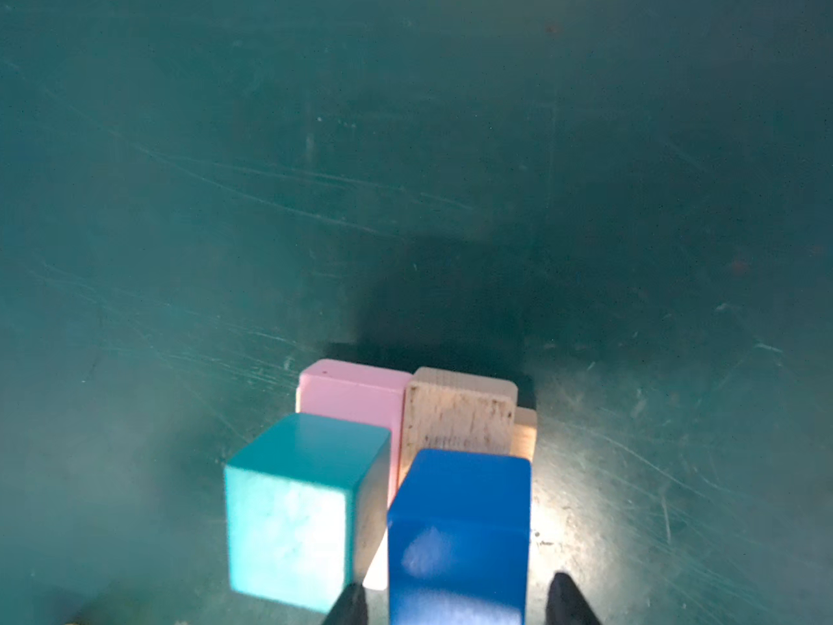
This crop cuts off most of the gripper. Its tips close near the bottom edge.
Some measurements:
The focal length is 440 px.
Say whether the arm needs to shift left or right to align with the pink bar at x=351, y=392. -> left
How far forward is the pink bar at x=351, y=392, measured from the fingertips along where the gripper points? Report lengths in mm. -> 38
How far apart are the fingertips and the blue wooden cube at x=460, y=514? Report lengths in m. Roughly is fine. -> 0.02
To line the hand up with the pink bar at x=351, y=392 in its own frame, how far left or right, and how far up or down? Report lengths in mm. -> 23 left, then 27 up
